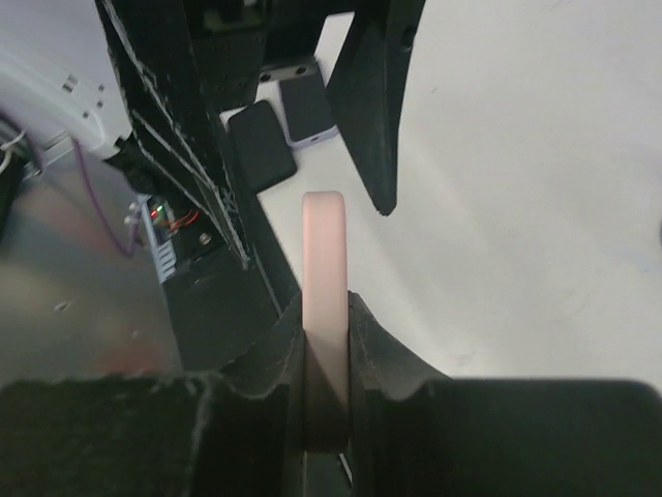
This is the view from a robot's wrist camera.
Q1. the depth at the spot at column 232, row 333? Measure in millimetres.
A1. I'd say 468 mm.

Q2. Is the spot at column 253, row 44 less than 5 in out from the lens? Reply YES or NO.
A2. NO.

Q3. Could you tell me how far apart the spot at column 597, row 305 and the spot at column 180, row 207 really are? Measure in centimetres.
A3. Somewhere around 50.3 cm.

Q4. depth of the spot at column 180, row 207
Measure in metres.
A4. Somewhere near 0.554 m.

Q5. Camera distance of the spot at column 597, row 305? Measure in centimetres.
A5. It's roughly 37.3 cm from the lens.

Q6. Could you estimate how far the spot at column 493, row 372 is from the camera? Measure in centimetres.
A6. Somewhere near 37.7 cm.

